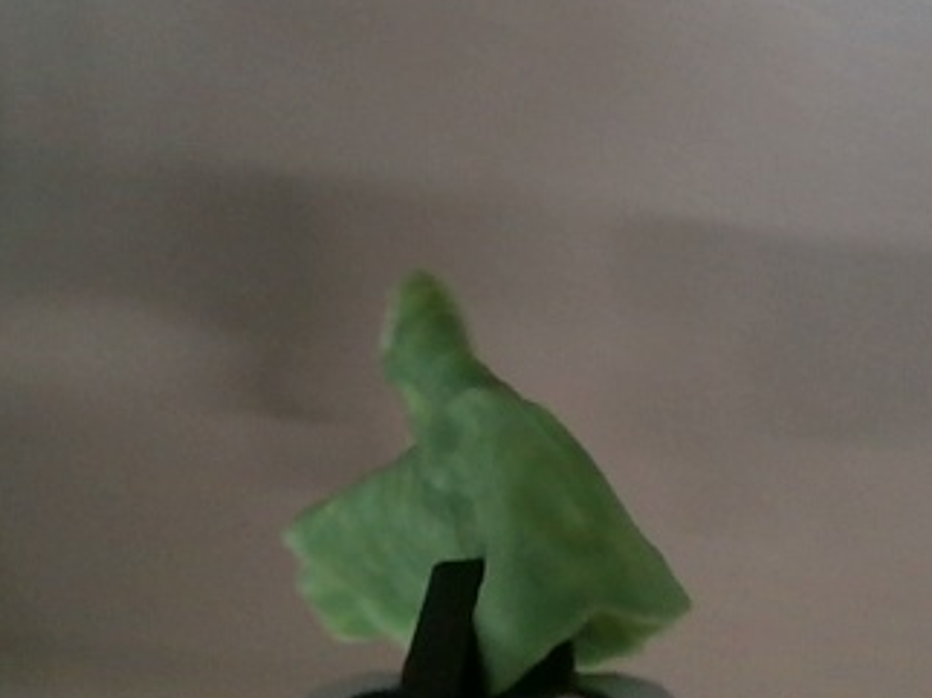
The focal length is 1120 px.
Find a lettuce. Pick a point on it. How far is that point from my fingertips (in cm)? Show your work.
Where the fingertips would meet: pixel (503, 618), depth: about 16.4 cm
Lettuce: pixel (484, 528), depth: about 16.6 cm
Ahead = object depth - fingertip depth = 16.6 - 16.4 = 0.2 cm
Right of the fingertips: about -0.3 cm
Down from the fingertips: about -1.3 cm
Total distance = sqrt(ahead^2 + right^2 + down^2) = sqrt(0.2^2 + (-0.3)^2 + (-1.3)^2) = 1.3 cm
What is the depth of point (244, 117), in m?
0.296
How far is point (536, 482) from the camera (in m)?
0.169
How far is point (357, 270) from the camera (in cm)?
30.7
